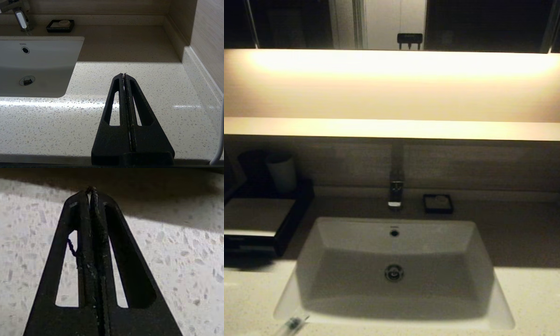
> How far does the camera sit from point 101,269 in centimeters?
About 9.5 cm.
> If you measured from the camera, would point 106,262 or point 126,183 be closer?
Point 106,262.
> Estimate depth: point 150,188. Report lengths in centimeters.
About 19.7 cm.
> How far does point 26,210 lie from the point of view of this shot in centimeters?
About 18.6 cm.
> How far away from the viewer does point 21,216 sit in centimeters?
About 18.5 cm.
